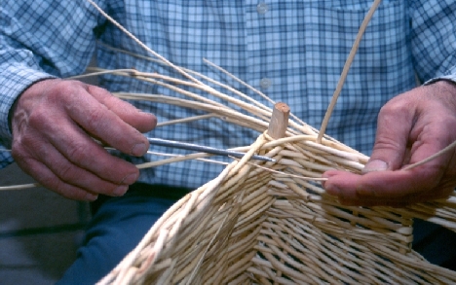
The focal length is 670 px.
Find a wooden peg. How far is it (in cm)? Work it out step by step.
Position in the image: (279, 121)
Endpoints: (275, 138), (283, 102)
Apparent size = √((283 - 275)² + (138 - 102)²) = 37 px
Real size ≈ 4.0 cm
Distance = focal length · real size / apparent size = 670 · 4.0 / 37 = 72.4 cm
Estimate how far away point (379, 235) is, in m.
0.78
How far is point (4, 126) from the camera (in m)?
0.85
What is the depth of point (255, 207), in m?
0.81
